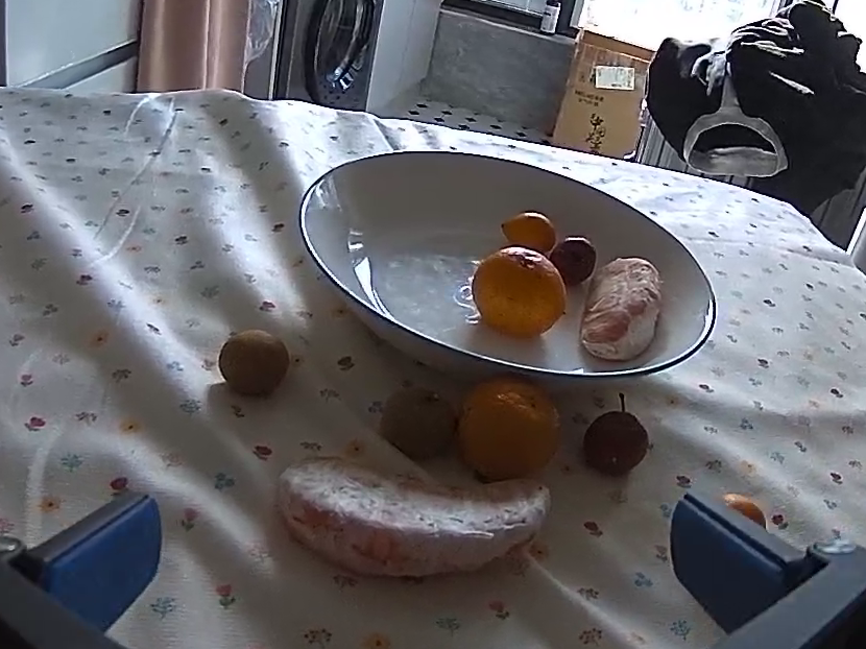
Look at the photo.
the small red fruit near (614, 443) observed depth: 29.9 cm
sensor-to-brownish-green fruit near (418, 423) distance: 28.4 cm
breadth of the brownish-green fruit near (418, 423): 2.8 cm
